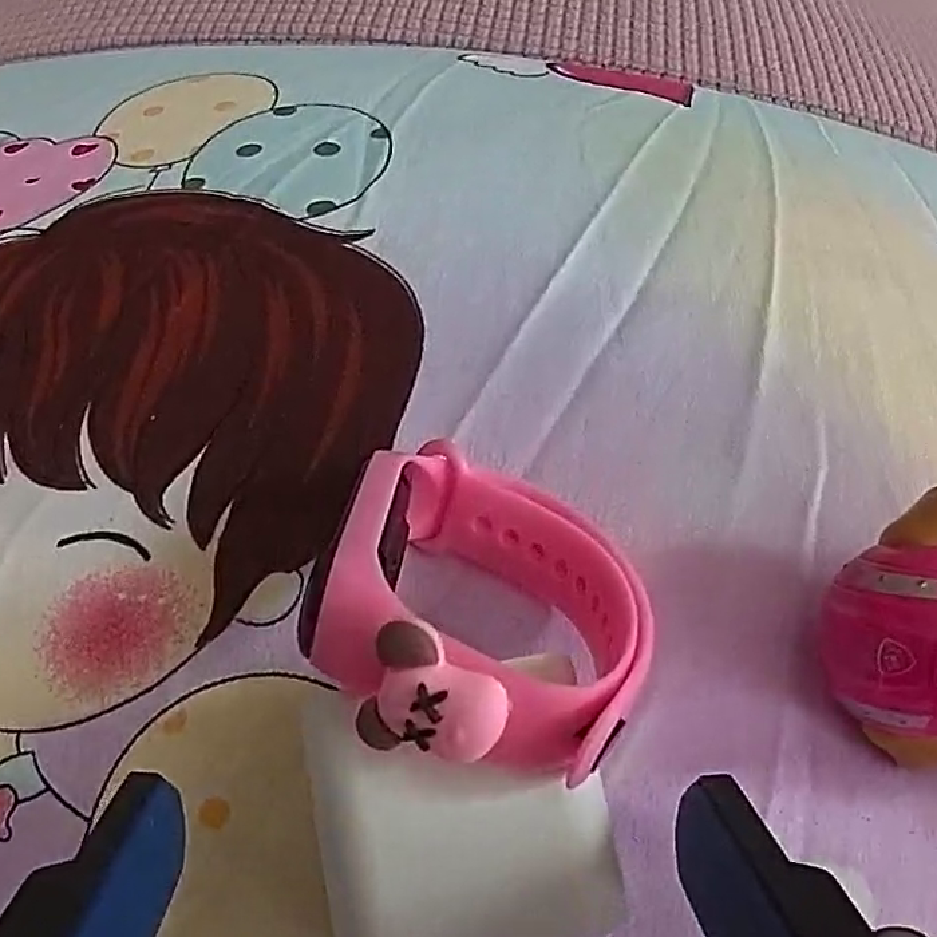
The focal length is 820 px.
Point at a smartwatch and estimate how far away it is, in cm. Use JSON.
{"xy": [438, 506], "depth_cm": 14.2}
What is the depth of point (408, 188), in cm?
19.8
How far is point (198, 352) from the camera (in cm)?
16.9
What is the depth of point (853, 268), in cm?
18.8
